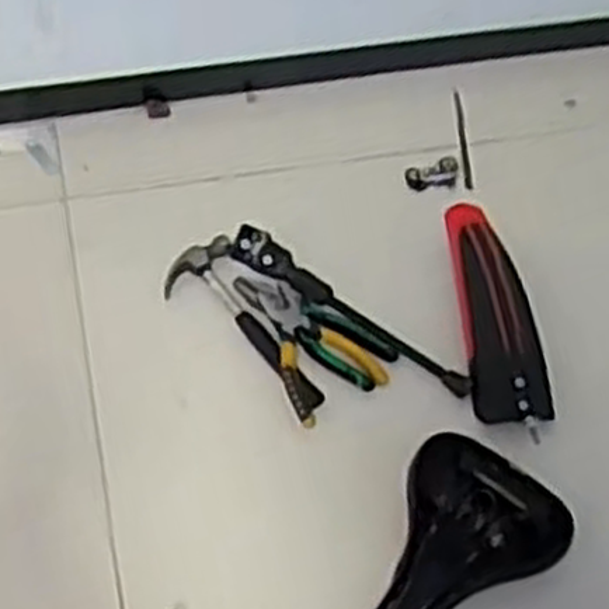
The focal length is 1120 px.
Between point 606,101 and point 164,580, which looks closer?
point 164,580

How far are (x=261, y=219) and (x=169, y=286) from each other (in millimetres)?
140

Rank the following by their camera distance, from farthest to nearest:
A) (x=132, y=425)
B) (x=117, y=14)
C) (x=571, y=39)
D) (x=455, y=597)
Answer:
(x=571, y=39), (x=117, y=14), (x=132, y=425), (x=455, y=597)

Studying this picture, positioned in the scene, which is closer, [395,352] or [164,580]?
[164,580]

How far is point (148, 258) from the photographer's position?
1.224 metres

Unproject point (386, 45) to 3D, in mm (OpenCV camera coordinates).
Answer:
(96, -304, 1330)

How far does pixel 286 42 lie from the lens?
4.241 ft

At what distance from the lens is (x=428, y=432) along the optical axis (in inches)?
42.82

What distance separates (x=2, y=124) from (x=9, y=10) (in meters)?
0.142

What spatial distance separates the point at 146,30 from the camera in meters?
1.257

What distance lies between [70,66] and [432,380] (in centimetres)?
54.0

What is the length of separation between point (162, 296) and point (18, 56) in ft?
1.052

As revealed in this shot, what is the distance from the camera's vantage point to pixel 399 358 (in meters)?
1.160

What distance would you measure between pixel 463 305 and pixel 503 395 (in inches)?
4.34

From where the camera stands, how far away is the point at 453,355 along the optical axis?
3.810 feet

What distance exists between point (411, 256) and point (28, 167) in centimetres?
44.5

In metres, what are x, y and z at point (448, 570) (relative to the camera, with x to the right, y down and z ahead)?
(0.127, 0.236, 0.992)

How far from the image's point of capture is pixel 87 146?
1.292 metres

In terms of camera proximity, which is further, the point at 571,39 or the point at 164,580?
the point at 571,39

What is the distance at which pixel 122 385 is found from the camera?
114.0cm

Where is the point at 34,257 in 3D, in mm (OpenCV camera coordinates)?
(-296, -51, 1219)

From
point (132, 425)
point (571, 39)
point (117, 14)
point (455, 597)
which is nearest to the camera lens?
point (455, 597)

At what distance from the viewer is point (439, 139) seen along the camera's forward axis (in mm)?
1320
